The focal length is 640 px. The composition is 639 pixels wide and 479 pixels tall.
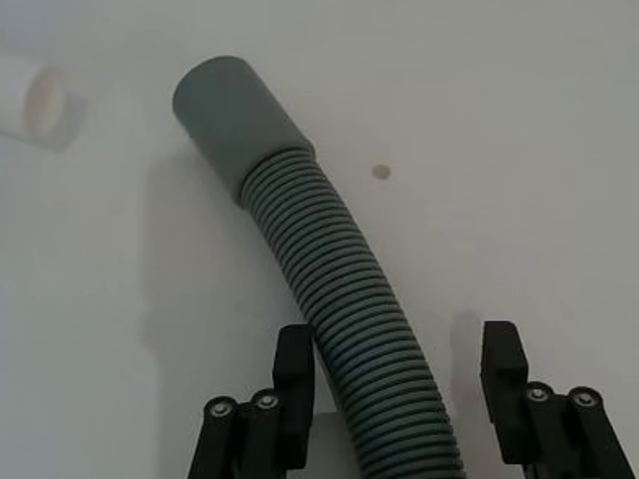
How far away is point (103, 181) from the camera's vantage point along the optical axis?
0.192 metres

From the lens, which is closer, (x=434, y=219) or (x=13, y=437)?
(x=13, y=437)

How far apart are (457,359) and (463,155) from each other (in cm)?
6.6

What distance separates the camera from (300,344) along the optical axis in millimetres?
158

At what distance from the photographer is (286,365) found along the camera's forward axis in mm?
155

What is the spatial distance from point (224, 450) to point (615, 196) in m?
0.139

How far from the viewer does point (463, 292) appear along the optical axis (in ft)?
0.577

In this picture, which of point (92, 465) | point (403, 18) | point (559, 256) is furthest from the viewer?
point (403, 18)

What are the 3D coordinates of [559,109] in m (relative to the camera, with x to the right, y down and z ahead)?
(0.080, -0.043, 0.207)

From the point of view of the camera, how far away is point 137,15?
221 mm

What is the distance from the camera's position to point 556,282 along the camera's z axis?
7.02 inches

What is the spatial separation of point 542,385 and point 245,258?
8.6cm

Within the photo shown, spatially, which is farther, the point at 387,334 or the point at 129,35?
the point at 129,35

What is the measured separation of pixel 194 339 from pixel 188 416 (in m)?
0.020

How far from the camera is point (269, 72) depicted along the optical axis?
216 mm

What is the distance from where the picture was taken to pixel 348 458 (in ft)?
0.544

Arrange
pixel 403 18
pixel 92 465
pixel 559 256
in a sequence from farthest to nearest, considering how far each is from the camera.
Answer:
1. pixel 403 18
2. pixel 559 256
3. pixel 92 465

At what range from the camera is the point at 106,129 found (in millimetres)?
200

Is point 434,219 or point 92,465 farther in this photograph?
point 434,219

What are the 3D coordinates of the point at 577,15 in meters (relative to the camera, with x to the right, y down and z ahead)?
(0.095, -0.082, 0.231)

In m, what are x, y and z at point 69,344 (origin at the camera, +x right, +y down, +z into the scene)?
(-0.064, 0.027, 0.168)

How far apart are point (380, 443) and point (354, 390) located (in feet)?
0.047

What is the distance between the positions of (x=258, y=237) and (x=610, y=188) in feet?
0.360
